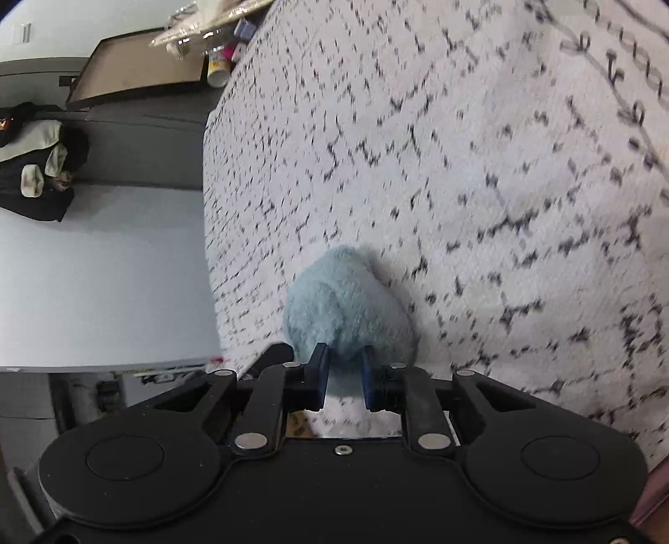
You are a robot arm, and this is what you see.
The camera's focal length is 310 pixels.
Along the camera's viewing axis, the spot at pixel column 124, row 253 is 1229 millimetres out.
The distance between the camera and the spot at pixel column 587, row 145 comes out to 102 millimetres.
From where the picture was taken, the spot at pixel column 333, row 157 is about 253 millimetres away.
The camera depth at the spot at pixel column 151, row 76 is 574 millimetres.
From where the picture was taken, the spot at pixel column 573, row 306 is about 116 millimetres away.
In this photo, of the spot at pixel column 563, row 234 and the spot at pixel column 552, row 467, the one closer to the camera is the spot at pixel column 552, row 467.
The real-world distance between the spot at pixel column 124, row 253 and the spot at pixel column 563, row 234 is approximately 1600 millimetres.
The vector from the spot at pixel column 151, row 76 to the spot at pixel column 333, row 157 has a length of 721 millimetres.
